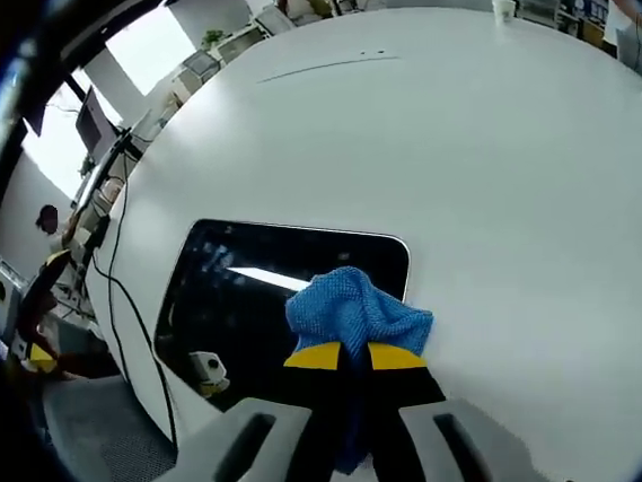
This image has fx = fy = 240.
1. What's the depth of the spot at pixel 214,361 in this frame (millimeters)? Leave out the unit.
158
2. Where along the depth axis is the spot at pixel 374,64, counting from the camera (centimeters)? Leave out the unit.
28.9
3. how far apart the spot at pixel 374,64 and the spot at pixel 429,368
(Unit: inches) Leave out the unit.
15.4
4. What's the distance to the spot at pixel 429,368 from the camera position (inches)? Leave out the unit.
4.4
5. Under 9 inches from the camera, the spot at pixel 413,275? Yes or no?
yes
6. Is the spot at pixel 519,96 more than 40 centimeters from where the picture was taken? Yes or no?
no
